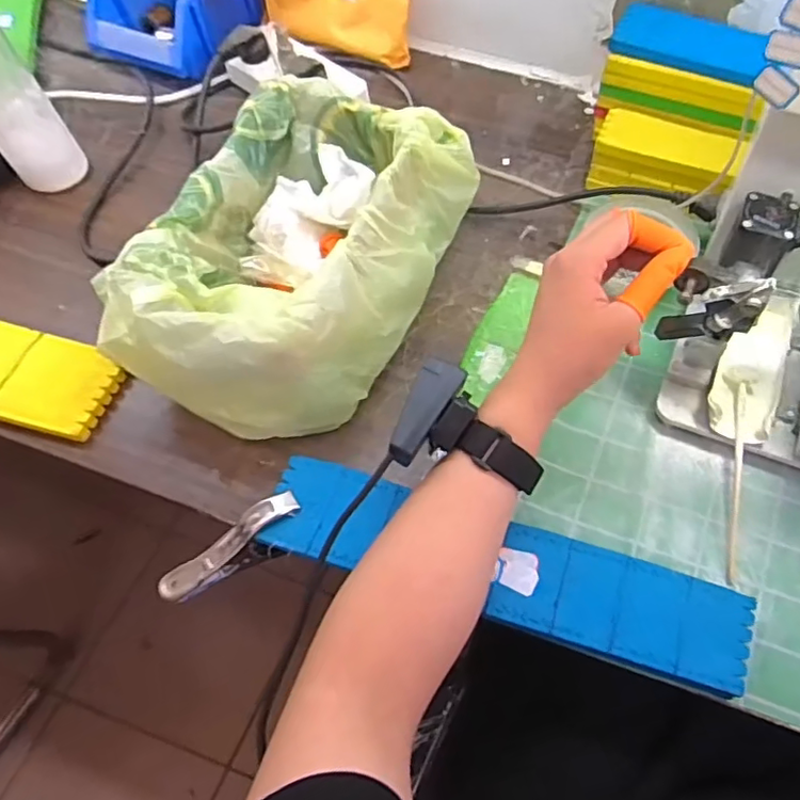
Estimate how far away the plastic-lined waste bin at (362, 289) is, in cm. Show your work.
Endpoints: (429, 107), (217, 427)
Physical size ≈ 31.2 cm
Apparent size = √((429 − 217)² + (427 − 107)²) = 384 px
Focal length ≈ 620 px
Distance = focal length × physical size ÷ apparent size = 620 × 31.2 ÷ 384 = 50.4 cm
